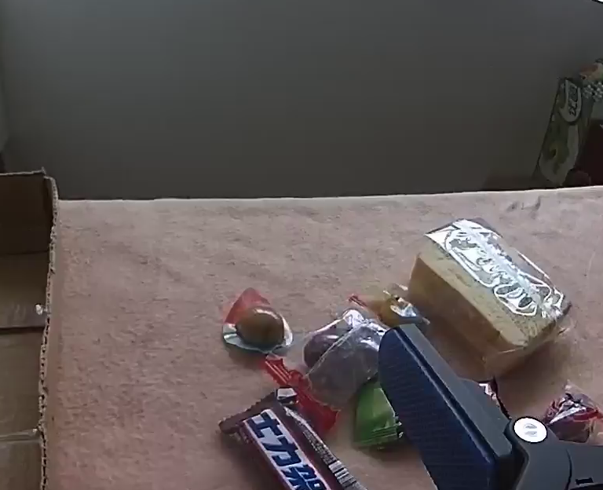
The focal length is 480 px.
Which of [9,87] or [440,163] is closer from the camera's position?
[9,87]

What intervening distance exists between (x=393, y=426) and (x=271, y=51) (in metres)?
0.653

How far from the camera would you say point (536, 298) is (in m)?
0.293

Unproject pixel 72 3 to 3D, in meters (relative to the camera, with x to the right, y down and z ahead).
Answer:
(-0.339, -0.373, 0.615)

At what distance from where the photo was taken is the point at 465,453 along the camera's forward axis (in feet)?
0.254

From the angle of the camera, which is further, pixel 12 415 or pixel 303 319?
pixel 303 319

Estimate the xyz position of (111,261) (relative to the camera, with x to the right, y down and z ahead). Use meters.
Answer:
(-0.132, 0.013, 0.319)

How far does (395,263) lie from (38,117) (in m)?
0.660

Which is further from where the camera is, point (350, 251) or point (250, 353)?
point (350, 251)

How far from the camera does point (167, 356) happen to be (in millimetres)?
265

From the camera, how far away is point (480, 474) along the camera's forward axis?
0.072 m

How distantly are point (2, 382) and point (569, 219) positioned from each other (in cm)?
49.3

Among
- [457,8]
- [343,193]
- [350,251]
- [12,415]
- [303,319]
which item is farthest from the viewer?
[343,193]

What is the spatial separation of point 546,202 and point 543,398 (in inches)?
9.76

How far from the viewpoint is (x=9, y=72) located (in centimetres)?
64.8

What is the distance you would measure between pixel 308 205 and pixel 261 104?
0.445m

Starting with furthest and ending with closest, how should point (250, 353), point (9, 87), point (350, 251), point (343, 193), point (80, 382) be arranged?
point (343, 193)
point (9, 87)
point (350, 251)
point (250, 353)
point (80, 382)

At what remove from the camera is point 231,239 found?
1.169ft

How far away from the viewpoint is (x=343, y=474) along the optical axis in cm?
20.4

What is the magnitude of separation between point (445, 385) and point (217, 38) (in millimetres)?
731

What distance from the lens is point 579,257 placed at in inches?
15.36

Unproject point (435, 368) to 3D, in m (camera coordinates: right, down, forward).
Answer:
(0.028, 0.025, 0.094)

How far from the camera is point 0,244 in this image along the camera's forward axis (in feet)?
0.968
